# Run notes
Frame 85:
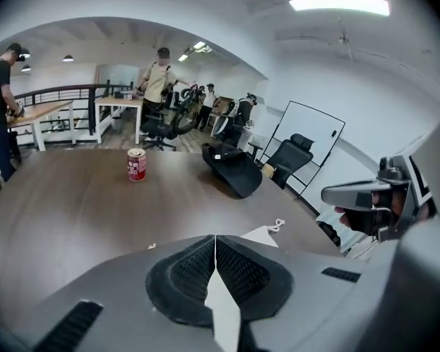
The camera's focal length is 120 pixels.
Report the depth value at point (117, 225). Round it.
19 cm
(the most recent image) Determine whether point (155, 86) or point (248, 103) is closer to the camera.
point (155, 86)
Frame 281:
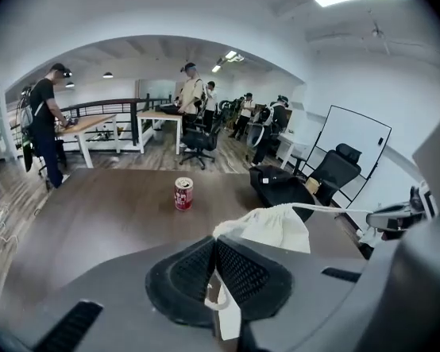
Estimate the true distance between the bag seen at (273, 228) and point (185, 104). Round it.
236 cm
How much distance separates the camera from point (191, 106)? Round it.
199 cm
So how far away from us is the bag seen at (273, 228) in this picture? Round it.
17 cm
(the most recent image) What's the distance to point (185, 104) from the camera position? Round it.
194 cm
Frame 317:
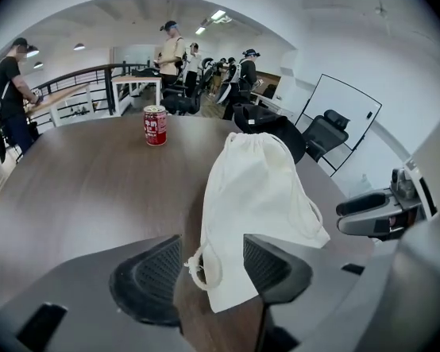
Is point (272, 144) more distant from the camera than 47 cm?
no
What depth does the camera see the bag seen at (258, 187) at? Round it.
17 cm
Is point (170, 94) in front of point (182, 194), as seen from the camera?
no
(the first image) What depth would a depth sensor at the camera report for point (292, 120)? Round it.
212 cm
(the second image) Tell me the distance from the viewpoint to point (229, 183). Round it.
51 cm
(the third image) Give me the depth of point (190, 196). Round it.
20 cm
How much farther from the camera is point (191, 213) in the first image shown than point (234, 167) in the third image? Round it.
15 cm
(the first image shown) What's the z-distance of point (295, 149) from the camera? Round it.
143 cm
